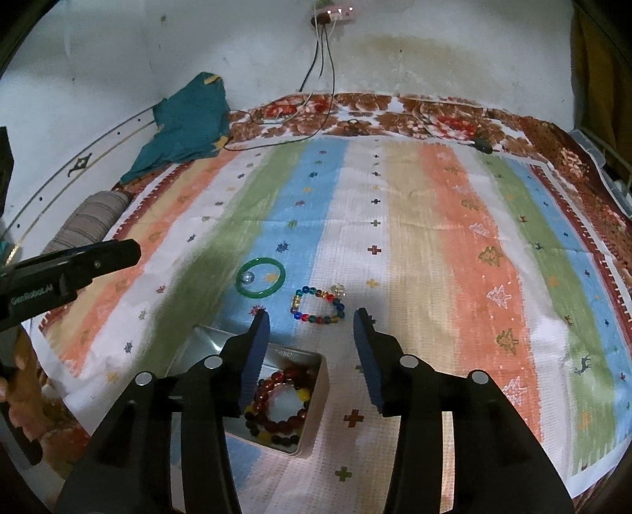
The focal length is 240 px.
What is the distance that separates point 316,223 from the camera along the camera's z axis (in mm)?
406

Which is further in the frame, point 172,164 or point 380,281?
point 172,164

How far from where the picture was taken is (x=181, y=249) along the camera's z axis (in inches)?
15.95

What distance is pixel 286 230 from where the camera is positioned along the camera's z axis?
16.01 inches

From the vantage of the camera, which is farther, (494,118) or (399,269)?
(494,118)

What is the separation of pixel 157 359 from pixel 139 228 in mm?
396

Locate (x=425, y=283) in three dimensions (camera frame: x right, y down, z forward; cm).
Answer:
(14.4, 3.2, 29.6)

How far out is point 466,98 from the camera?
67.9 cm

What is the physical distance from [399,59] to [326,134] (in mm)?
470

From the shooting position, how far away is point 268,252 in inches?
14.87

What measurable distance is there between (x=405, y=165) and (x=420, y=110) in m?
0.397

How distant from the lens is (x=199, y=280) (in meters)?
0.348

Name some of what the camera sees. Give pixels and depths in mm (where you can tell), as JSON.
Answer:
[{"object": "metal tin", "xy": [321, 380], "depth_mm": 185}, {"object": "multicoloured bead bracelet", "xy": [318, 305]}, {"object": "red bead bracelet", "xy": [277, 395]}, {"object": "striped cloth", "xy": [454, 245], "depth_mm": 330}, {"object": "green bangle", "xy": [261, 276]}]

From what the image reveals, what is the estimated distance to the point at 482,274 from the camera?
0.291 metres

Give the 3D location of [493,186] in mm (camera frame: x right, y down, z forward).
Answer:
(412, -166, 434)

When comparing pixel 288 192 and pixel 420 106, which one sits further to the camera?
pixel 420 106

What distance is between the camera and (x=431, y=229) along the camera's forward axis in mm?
360

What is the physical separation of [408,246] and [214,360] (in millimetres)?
322
